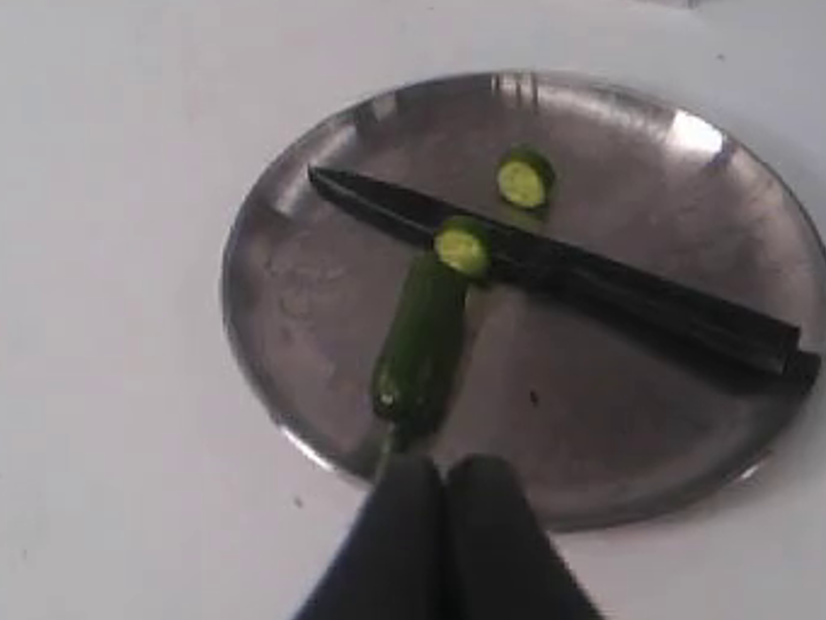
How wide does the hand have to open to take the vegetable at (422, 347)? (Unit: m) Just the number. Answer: 0.032
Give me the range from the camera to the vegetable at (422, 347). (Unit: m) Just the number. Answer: 0.464
